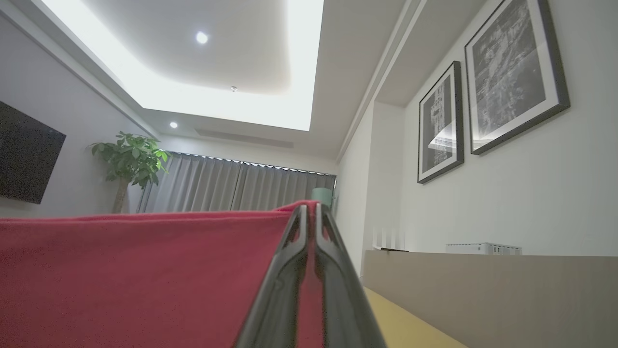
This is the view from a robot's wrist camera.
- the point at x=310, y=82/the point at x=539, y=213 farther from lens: the point at x=310, y=82
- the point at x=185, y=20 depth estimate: 1.91m
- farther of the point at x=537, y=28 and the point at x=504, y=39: the point at x=504, y=39
